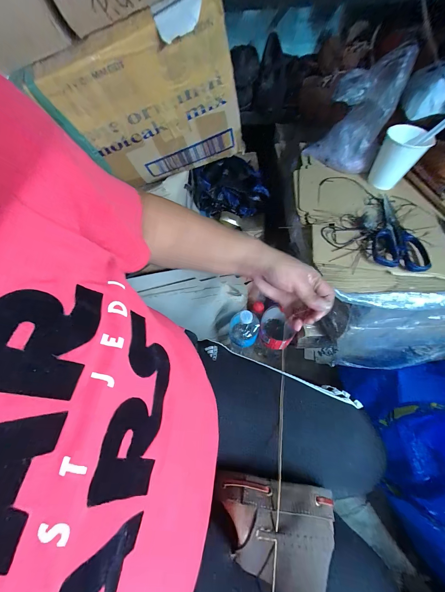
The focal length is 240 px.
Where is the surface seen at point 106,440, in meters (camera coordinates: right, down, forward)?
(-0.063, 0.079, 0.129)

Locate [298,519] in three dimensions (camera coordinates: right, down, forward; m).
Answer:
(0.075, 0.221, 0.235)

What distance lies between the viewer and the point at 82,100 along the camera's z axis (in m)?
0.306

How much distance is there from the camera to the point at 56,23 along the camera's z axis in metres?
0.266

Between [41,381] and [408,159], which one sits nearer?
[41,381]

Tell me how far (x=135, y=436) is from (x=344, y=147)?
0.566m

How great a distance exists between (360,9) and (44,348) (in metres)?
0.997

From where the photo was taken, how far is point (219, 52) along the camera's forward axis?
30.1 centimetres

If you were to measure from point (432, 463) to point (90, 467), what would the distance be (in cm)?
56.7

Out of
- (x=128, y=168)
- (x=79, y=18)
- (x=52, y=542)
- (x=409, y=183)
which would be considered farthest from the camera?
(x=409, y=183)

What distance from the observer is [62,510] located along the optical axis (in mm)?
109

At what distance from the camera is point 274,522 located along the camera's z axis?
0.235 m

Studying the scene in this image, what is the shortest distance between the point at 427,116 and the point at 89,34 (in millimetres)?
566

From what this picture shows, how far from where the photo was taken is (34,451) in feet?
0.367

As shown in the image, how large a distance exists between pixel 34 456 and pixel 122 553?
78 millimetres

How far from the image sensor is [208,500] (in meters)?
0.218

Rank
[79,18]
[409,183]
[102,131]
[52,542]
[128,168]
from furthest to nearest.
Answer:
[409,183]
[128,168]
[102,131]
[79,18]
[52,542]

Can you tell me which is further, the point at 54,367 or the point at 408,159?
the point at 408,159

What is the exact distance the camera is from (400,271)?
37.0cm

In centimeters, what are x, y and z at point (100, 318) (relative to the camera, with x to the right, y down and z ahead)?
(-7.9, 1.4, 15.5)

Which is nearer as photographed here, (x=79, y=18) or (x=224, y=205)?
(x=79, y=18)

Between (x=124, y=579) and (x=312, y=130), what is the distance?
767mm

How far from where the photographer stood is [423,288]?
1.286 ft
